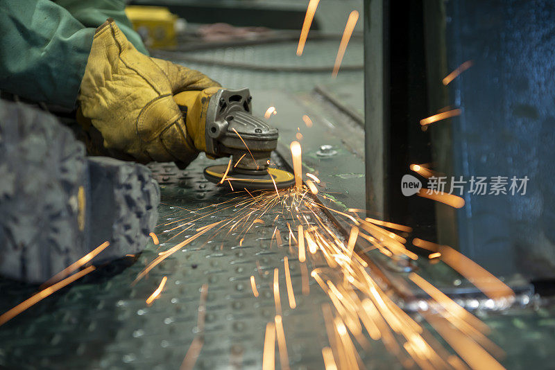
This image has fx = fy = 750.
Q1. Estimate the distance between the camera and the yellow leather glove. Roughly is fine. Use a full sentence.
A1. The depth of the yellow leather glove is 0.92 m.

Q2. Please compare the angle grinder and the spot at (374, 242) and say which is nearer to the camera. Use a full sentence.
A2. Weighing the angle grinder against the spot at (374, 242) for camera distance, the nearer is the spot at (374, 242).

Q3. From where the camera stands, is the spot at (46, 23) or the spot at (551, 11) closer? Use a full sentence.
A3. Of the spot at (46, 23) and the spot at (551, 11), the one in front from the camera's view is the spot at (551, 11).

Q4. How far back from the lens is the spot at (107, 36)? Roughly is fine. Use a full sentence.
A4. Relative to the camera, the spot at (107, 36) sits at a depth of 0.93 m.

Q5. How far are the yellow leather glove near (143, 100) and the angle grinder near (240, 143) from each other? Roughly is fine. Use a full sentence.
A5. Taking depth into account, the yellow leather glove near (143, 100) and the angle grinder near (240, 143) are 0.13 m apart.

